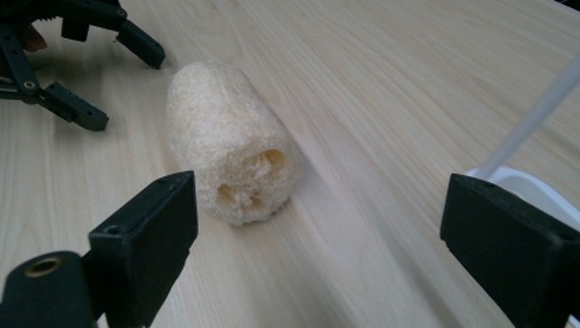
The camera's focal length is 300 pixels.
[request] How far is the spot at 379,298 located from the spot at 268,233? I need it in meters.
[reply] Looks like 0.070 m.
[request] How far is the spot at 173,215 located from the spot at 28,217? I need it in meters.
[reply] Looks like 0.184 m.
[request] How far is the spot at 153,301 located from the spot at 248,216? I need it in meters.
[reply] Looks like 0.104 m.
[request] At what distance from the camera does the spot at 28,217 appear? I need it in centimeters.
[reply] Roughly 19.2 cm from the viewpoint.
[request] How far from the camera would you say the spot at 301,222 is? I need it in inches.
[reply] The spot at 301,222 sits about 7.2 in away.
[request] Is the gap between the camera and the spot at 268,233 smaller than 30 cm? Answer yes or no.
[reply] yes
